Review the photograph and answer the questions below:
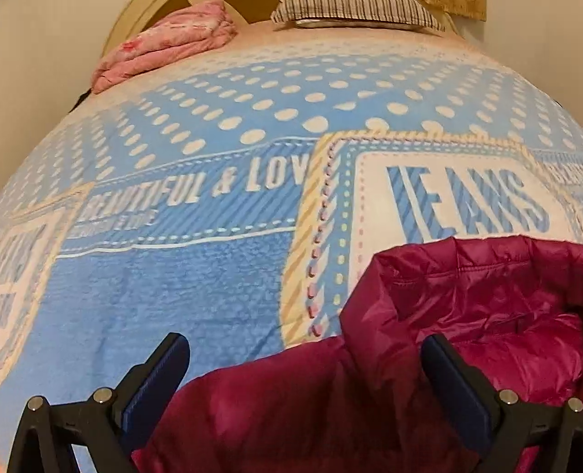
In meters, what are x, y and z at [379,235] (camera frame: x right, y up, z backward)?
(0.065, 0.001, -0.199)

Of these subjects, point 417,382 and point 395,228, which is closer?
point 417,382

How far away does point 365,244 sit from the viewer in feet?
0.64

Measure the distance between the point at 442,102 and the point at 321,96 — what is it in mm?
184

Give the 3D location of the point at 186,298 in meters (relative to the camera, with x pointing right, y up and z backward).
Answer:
(-0.074, -0.043, -0.185)

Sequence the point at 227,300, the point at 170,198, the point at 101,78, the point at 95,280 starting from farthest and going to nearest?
the point at 101,78 → the point at 170,198 → the point at 95,280 → the point at 227,300

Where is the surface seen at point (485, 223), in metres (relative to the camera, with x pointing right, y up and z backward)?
(0.163, 0.014, -0.197)

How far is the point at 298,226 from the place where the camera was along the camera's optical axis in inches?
8.43

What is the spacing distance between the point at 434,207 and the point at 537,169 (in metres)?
0.19

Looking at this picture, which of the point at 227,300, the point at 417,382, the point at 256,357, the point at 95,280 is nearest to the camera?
the point at 417,382

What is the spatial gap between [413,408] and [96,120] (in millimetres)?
775

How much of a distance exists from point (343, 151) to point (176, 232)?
0.18 meters

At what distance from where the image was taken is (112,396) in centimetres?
5.8

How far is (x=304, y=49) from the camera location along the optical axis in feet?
1.91

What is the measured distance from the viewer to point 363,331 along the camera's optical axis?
100 mm

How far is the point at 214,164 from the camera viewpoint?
28.6cm

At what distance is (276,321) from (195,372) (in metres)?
0.06

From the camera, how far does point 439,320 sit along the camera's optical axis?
135 mm

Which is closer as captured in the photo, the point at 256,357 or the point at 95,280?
the point at 256,357

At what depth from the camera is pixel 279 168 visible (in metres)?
0.26

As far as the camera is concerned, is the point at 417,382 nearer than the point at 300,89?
Yes

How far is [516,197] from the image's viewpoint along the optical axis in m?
0.21

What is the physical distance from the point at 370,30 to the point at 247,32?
494 mm
